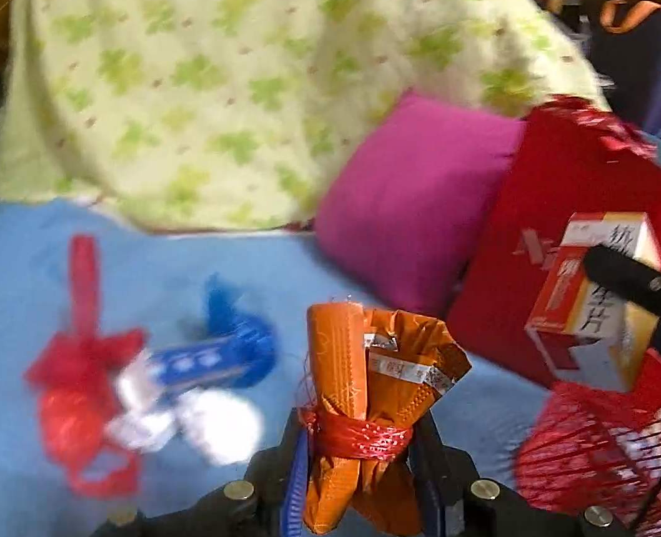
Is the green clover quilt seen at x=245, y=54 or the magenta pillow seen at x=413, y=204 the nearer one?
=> The closer one is the magenta pillow.
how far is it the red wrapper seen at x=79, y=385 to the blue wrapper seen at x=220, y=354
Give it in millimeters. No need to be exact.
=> They're about 135 millimeters apart.
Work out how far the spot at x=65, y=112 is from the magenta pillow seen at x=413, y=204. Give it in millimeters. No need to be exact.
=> roughly 791 millimeters
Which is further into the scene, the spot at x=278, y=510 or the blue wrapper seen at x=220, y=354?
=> The blue wrapper seen at x=220, y=354 sits farther back.
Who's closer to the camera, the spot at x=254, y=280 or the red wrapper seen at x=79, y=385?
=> The red wrapper seen at x=79, y=385 sits closer.
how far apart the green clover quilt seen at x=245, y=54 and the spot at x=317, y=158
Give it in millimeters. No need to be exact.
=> About 351 millimeters, straight-line.
